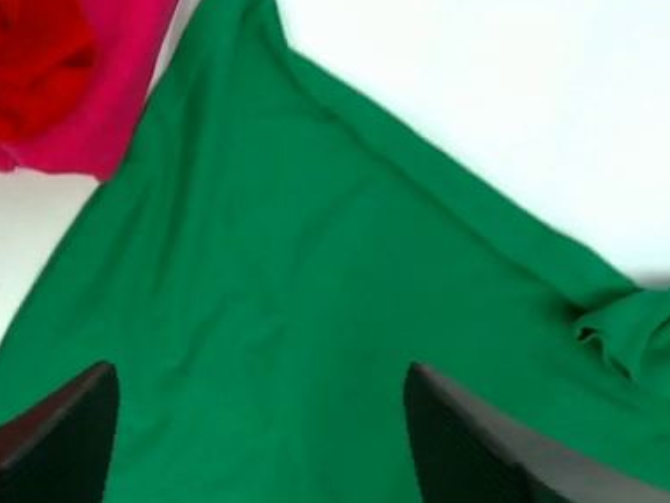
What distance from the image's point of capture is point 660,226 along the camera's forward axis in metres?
0.549

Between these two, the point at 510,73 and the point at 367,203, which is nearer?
the point at 367,203

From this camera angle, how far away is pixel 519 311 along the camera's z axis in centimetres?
49.8

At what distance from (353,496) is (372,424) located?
51 millimetres

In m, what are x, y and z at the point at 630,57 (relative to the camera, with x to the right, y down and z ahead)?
(0.219, -0.144, 0.544)

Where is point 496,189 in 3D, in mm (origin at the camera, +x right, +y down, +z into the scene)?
(112, -42, 499)

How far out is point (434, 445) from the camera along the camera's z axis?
0.421 feet

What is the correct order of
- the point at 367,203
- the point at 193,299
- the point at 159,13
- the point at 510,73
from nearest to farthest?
1. the point at 159,13
2. the point at 193,299
3. the point at 367,203
4. the point at 510,73

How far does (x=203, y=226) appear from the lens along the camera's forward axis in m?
0.431

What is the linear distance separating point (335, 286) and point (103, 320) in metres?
0.150

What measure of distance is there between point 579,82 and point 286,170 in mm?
234

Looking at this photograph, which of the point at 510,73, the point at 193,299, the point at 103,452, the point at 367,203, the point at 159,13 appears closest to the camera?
the point at 103,452

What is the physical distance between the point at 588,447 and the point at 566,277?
0.418 ft

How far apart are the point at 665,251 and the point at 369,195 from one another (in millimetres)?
246

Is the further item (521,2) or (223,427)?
(521,2)

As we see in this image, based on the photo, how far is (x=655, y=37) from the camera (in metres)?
0.553

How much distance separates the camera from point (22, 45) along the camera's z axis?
1.113ft

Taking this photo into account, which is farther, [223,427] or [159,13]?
[223,427]

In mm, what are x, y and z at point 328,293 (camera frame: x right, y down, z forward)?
(-5, 28, 457)

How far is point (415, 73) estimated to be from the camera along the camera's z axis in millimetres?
485

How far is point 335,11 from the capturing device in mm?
468

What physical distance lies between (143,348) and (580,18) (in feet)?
1.284

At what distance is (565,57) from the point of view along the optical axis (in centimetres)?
52.6
